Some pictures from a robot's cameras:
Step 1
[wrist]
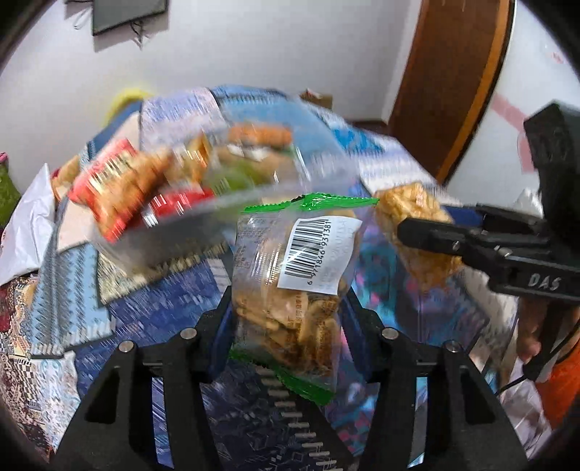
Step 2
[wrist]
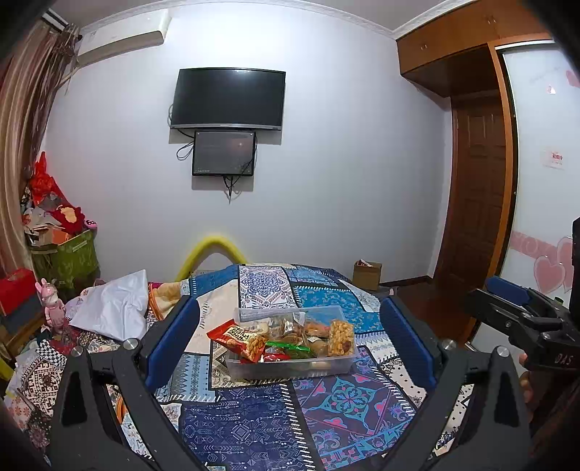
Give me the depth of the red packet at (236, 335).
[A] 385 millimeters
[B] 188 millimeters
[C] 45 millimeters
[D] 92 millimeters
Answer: A
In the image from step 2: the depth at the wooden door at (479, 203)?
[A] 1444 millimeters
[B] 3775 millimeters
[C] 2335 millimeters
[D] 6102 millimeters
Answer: A
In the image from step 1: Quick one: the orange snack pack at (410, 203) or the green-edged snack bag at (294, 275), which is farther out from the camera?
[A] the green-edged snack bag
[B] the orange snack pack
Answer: B
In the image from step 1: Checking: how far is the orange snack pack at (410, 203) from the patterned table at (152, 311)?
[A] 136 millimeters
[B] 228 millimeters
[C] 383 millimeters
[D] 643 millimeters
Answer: B
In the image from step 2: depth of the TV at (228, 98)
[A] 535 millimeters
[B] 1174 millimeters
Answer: B
